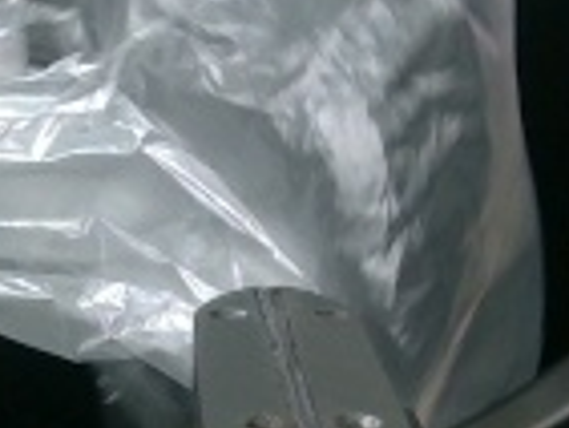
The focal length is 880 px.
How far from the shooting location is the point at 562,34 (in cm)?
25.8

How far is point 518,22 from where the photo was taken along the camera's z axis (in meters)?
0.270

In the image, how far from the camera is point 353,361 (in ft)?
0.311

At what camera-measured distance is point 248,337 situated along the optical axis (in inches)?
4.12

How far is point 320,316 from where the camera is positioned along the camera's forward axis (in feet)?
0.375

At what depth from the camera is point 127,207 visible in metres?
0.170
